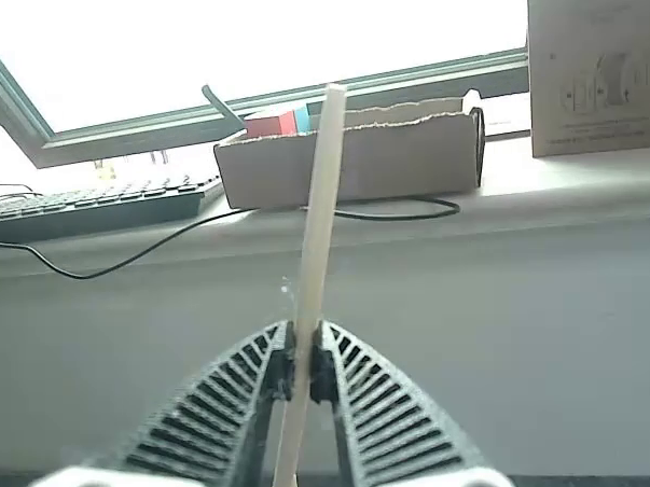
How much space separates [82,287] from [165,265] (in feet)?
0.30

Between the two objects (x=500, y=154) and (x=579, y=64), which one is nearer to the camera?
(x=579, y=64)

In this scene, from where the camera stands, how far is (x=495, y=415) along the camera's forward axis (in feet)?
1.34

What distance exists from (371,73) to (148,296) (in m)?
0.43

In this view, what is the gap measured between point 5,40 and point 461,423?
0.80 meters

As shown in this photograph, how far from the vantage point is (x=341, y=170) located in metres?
0.33

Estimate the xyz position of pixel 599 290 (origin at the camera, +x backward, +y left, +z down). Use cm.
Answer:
(-34.5, -19.6, 3.3)

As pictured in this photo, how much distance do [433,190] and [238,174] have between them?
0.14 metres

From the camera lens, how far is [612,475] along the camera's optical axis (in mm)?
408

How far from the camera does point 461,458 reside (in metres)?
0.08

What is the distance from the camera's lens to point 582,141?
350 millimetres

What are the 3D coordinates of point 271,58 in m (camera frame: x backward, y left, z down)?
(-0.688, 0.076, -0.261)

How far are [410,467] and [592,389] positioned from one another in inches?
14.33

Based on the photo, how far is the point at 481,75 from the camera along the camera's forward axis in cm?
61.4

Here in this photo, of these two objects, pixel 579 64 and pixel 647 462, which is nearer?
pixel 579 64

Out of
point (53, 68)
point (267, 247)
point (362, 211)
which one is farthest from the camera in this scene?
point (53, 68)

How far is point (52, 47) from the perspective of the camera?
2.365 feet

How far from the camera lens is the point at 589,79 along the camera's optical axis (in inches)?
13.15

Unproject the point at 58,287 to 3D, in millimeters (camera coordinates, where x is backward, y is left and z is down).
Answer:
(-452, 244, 40)

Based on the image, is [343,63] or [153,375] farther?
[343,63]

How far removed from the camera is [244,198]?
0.36m

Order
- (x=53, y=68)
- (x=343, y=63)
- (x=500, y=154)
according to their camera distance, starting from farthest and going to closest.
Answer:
1. (x=53, y=68)
2. (x=343, y=63)
3. (x=500, y=154)

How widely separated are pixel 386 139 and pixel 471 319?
16.3 cm
